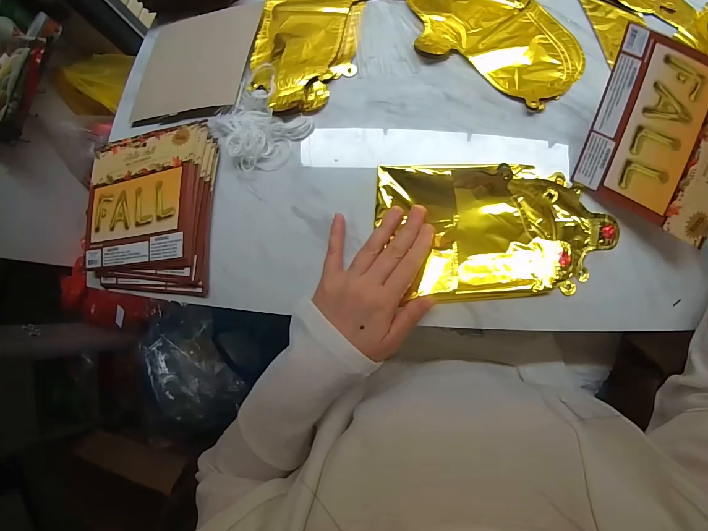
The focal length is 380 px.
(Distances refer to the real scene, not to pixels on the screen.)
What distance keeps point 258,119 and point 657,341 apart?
0.869 meters

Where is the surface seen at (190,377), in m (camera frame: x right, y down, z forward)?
(-0.368, 0.235, 0.753)

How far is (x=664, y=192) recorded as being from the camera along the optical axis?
281 mm

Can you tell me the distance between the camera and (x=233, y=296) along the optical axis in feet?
1.329

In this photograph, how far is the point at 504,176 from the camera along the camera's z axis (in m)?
0.355

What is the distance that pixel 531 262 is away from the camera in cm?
34.6

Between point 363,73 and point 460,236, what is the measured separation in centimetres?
21.9

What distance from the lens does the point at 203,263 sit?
408 mm

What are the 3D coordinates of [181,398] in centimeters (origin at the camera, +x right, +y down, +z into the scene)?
(-41.0, 29.3, 77.1)

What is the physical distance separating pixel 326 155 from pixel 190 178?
1.771 meters

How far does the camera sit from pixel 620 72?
0.275m

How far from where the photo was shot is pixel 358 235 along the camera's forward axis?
1.261ft

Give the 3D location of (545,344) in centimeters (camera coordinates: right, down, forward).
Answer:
(26.6, 11.5, 48.2)

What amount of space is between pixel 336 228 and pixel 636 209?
0.316 meters

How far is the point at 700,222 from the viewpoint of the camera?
0.260 metres

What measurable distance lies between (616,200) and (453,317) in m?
0.217

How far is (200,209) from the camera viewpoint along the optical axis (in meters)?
0.409

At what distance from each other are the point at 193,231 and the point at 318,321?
0.181 meters
